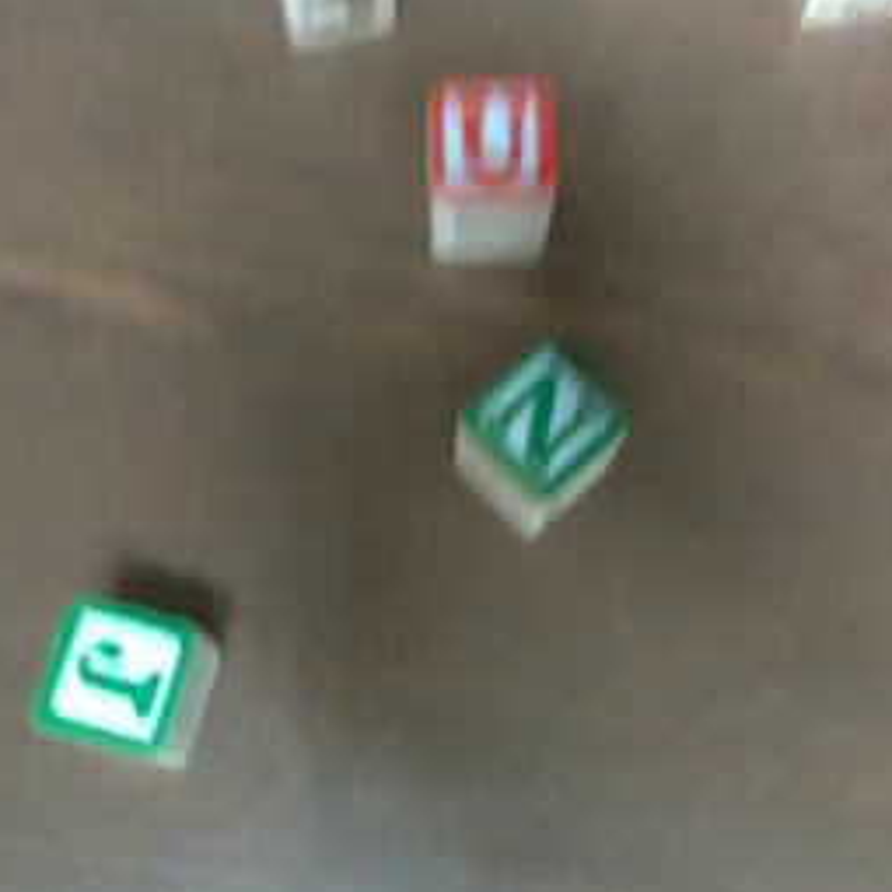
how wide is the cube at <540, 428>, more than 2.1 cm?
Yes.
